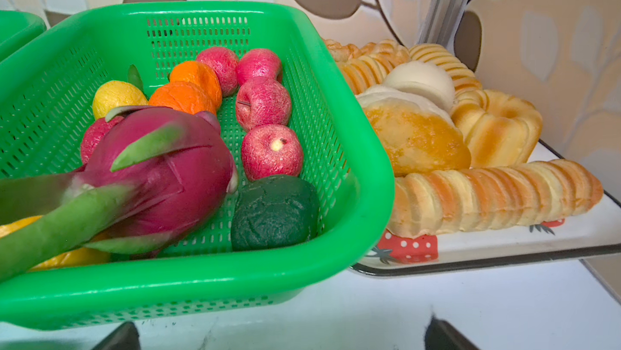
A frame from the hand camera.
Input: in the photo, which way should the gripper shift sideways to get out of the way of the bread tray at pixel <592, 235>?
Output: left
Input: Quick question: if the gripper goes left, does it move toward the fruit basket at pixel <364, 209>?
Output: no
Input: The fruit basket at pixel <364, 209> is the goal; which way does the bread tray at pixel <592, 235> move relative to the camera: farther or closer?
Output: closer
